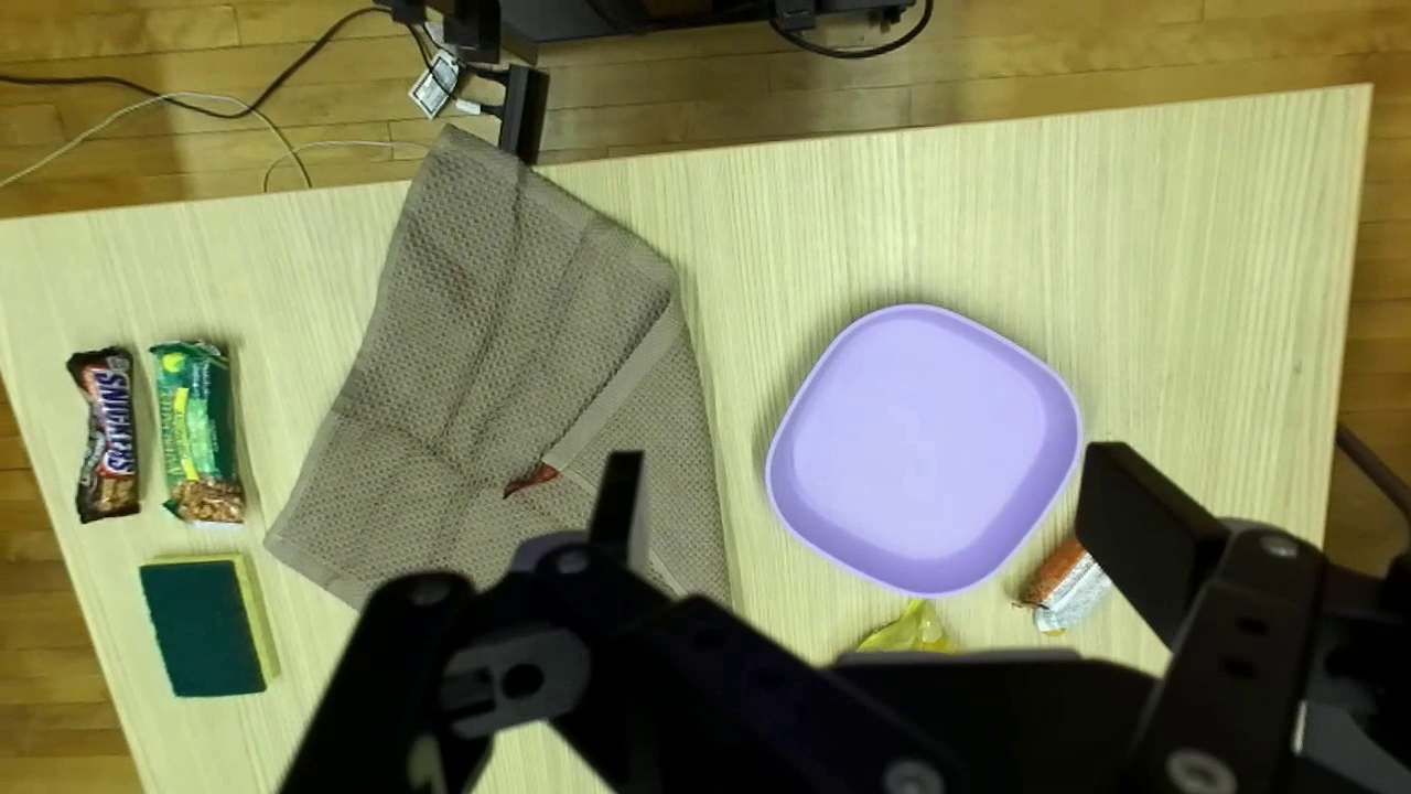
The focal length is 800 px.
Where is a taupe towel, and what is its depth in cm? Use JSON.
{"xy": [526, 362], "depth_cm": 54.4}
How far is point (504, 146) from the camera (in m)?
1.166
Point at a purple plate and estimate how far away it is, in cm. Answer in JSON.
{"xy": [928, 439], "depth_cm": 55.0}
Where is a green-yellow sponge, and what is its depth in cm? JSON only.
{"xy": [198, 588], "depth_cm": 58.8}
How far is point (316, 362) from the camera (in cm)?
55.4
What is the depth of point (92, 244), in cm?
53.7
